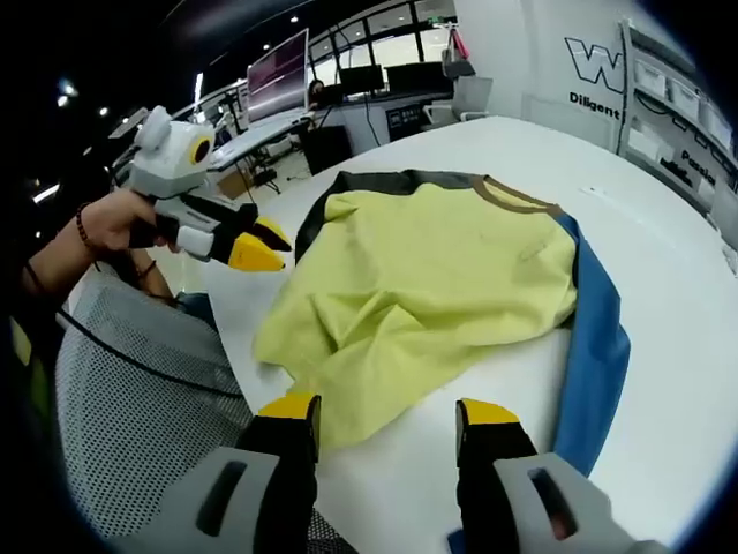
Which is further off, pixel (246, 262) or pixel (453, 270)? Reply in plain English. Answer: Of the pair pixel (246, 262) and pixel (453, 270), the one farther out is pixel (453, 270).
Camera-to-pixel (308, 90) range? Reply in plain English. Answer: Along the camera's viewing axis, pixel (308, 90) is 15.6 in out.
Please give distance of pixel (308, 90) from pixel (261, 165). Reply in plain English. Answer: A straight line from pixel (308, 90) to pixel (261, 165) would be 151.3 in long.
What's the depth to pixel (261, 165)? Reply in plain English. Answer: The picture puts pixel (261, 165) at a depth of 131.6 in.
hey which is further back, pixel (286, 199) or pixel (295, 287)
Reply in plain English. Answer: Depth comparison of pixel (286, 199) and pixel (295, 287): the farther is pixel (286, 199).
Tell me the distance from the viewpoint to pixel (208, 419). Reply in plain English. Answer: Looking through the camera, pixel (208, 419) is about 5.4 in away.
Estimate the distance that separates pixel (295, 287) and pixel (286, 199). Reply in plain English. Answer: The segment joining pixel (295, 287) and pixel (286, 199) has a length of 11.3 in.
